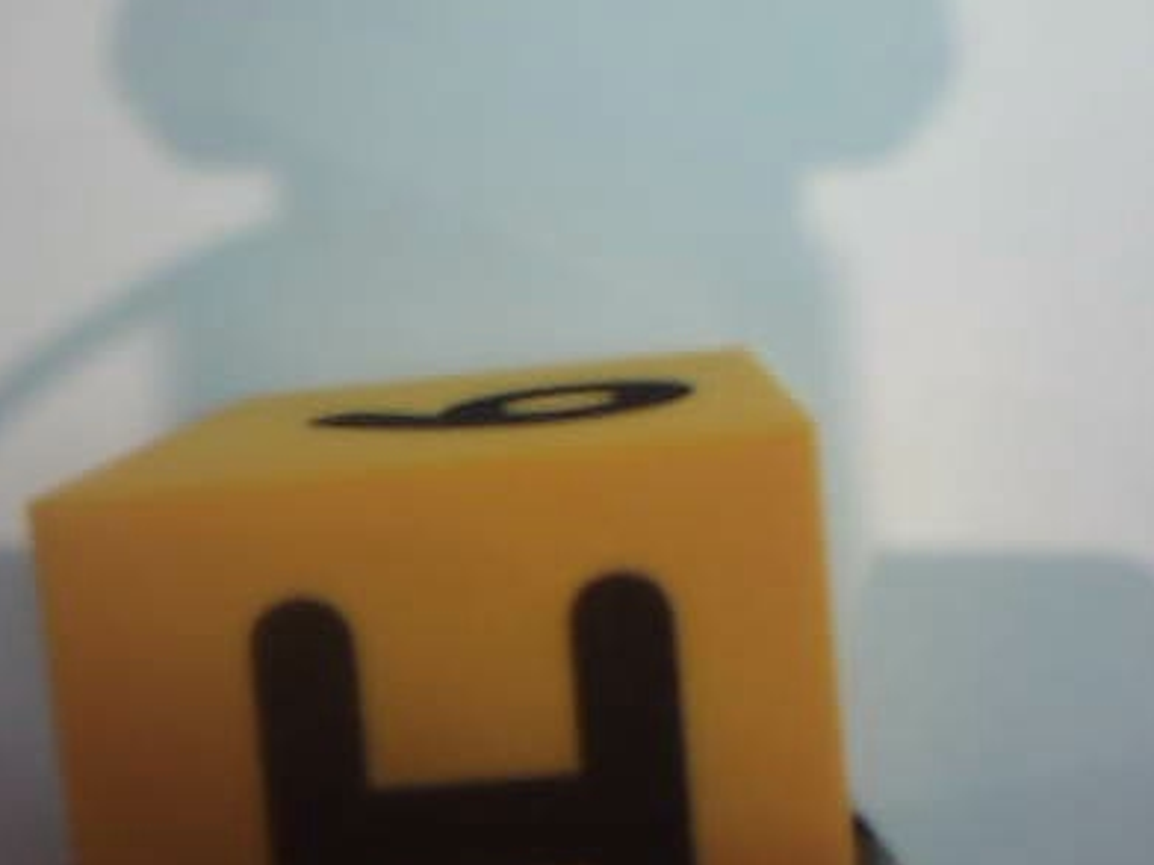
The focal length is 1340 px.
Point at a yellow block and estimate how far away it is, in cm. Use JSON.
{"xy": [441, 674], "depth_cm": 7.5}
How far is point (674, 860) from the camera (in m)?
0.07
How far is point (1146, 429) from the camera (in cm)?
13.1
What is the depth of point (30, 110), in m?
0.13
